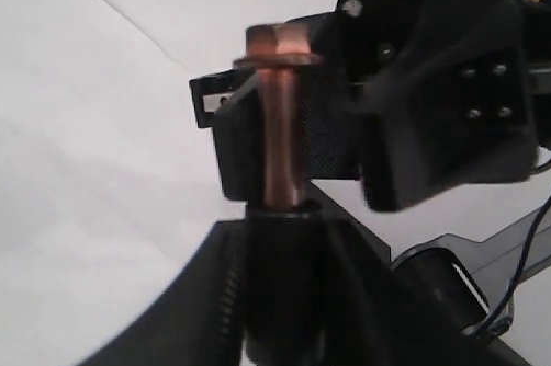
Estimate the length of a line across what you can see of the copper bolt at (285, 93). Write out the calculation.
Physical size ≈ 3.5 cm
Endpoints: (276, 24), (301, 197)
Size in the image = √((301 - 276)² + (197 - 24)²) = 175 px
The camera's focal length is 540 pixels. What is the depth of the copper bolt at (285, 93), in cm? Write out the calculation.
Distance from the camera = focal length · physical size / size in the image = 540 · 3.5 / 175 = 10.8 cm
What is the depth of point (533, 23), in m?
0.154
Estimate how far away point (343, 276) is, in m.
0.090
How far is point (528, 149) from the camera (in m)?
0.150
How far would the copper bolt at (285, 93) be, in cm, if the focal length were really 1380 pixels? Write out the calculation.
Distance from the camera = focal length · physical size / size in the image = 1380 · 3.5 / 175 = 27.6 cm
